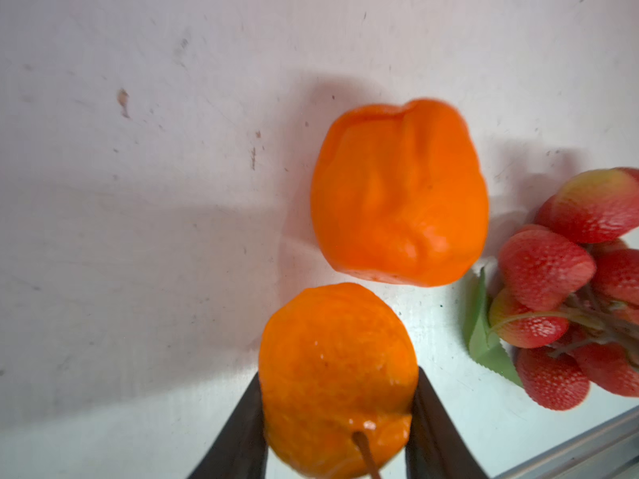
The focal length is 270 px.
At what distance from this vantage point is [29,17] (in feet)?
0.340

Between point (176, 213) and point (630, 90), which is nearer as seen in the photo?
point (176, 213)

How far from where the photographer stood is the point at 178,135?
0.393 feet

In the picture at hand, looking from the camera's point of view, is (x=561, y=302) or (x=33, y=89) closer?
(x=33, y=89)

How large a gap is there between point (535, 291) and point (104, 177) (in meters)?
0.208

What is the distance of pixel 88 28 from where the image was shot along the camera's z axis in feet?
0.357

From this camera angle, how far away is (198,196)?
4.86 inches

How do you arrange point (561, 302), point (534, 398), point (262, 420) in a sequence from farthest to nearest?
point (534, 398) → point (561, 302) → point (262, 420)

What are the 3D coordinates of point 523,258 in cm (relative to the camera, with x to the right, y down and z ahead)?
(10.9, 0.9, 13.9)

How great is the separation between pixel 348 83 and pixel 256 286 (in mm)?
110

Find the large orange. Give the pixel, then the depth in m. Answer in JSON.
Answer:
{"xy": [397, 194], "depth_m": 0.084}

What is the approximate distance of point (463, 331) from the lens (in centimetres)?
17.9

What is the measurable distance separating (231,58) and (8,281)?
12.3cm

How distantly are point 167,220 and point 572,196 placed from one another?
21.0 centimetres

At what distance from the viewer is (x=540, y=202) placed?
0.192 metres

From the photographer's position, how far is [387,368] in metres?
0.073

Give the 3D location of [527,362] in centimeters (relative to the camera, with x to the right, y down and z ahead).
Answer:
(14.2, 7.9, 18.0)

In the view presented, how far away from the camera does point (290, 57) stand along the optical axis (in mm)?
132
